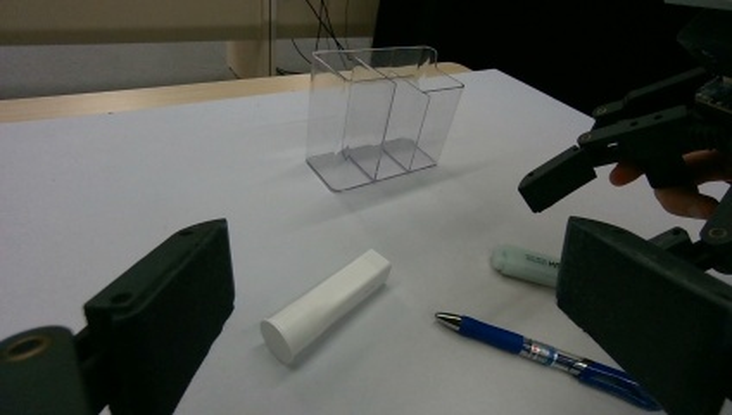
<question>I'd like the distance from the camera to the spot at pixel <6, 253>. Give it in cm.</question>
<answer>23.0 cm.</answer>
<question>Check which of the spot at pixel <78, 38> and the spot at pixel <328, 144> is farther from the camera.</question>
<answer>The spot at pixel <78, 38>.</answer>
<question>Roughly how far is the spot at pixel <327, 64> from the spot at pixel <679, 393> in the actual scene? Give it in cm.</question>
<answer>27.5 cm.</answer>
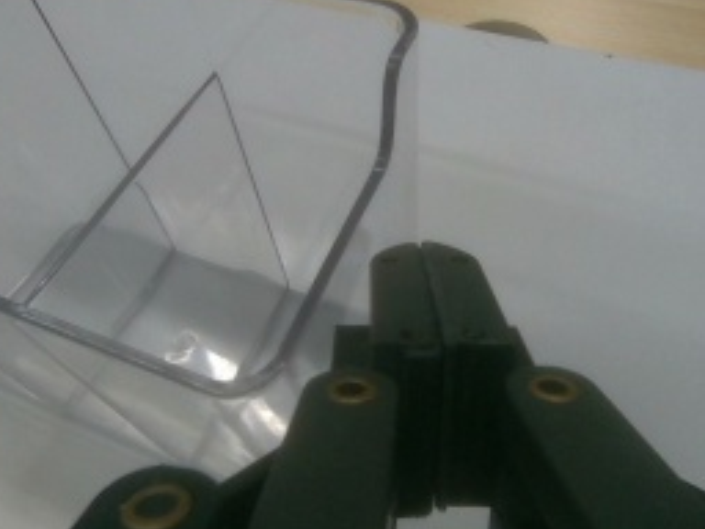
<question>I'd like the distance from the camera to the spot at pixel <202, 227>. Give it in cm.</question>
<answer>20.3 cm.</answer>
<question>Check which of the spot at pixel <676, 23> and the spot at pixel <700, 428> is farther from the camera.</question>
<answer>The spot at pixel <676, 23>.</answer>
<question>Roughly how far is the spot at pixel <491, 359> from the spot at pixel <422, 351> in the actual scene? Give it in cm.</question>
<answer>0.9 cm.</answer>
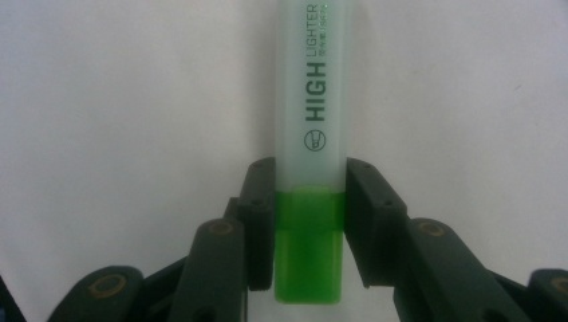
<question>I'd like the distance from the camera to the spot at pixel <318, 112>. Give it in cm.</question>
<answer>7.7 cm.</answer>
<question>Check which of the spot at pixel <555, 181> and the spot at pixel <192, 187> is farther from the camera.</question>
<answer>The spot at pixel <555, 181>.</answer>
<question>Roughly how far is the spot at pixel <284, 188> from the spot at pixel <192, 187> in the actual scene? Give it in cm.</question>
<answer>5.4 cm.</answer>
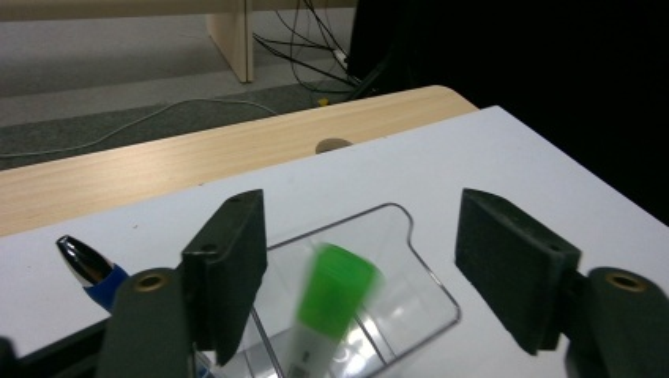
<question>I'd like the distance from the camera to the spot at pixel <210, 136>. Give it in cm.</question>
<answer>37.3 cm.</answer>
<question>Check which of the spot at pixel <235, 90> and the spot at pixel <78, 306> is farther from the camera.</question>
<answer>The spot at pixel <235, 90>.</answer>
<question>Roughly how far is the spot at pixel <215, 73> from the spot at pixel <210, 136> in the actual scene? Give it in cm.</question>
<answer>151.8 cm.</answer>
